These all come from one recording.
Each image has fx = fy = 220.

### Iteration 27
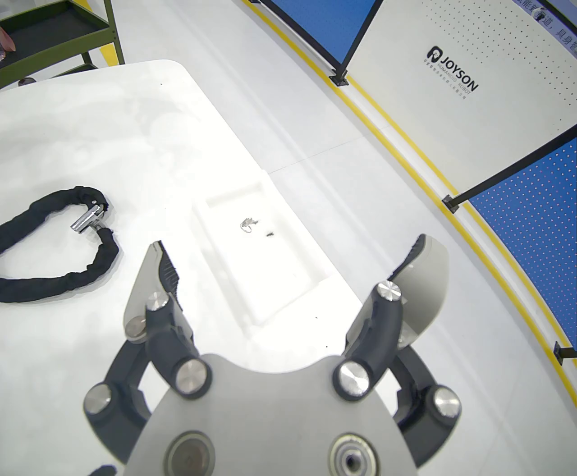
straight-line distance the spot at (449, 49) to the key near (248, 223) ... 190.8 cm
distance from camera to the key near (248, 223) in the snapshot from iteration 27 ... 43.1 cm

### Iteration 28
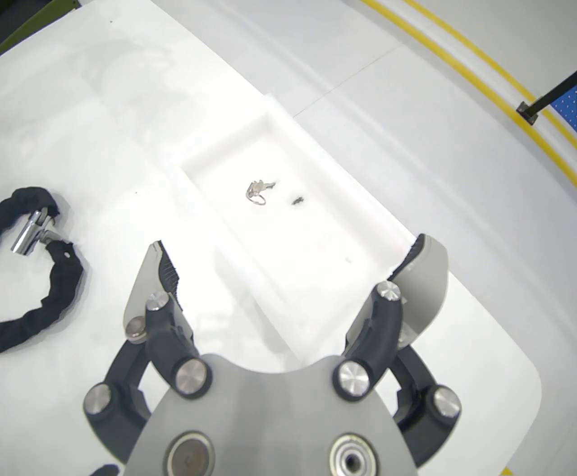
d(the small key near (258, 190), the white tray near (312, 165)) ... 7.3 cm
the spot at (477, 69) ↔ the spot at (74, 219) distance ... 207.3 cm
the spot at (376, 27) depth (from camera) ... 125.7 cm

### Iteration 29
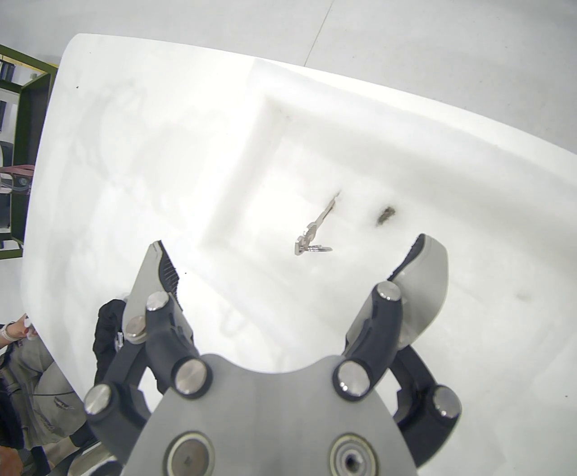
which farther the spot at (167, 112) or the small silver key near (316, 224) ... The spot at (167, 112)
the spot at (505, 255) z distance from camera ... 11.7 cm
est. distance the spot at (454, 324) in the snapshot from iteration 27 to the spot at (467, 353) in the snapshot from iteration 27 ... 18.6 cm
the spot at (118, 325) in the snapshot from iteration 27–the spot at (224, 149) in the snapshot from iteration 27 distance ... 40.0 cm

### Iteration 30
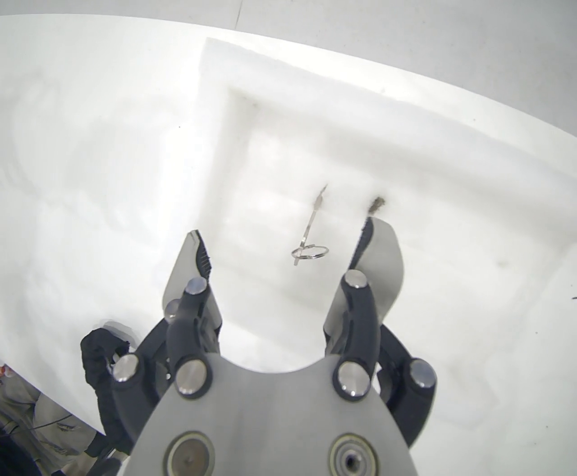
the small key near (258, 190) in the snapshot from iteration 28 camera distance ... 26.9 cm
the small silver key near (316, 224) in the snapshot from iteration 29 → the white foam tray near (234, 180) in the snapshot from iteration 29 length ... 8.0 cm
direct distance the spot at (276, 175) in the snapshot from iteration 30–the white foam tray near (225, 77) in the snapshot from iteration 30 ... 8.3 cm
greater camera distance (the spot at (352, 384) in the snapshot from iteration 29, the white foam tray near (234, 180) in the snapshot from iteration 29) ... The white foam tray near (234, 180) in the snapshot from iteration 29
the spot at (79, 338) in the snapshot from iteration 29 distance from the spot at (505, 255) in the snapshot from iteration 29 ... 54.9 cm
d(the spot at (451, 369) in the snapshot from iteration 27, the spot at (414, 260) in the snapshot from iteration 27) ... 161.6 cm
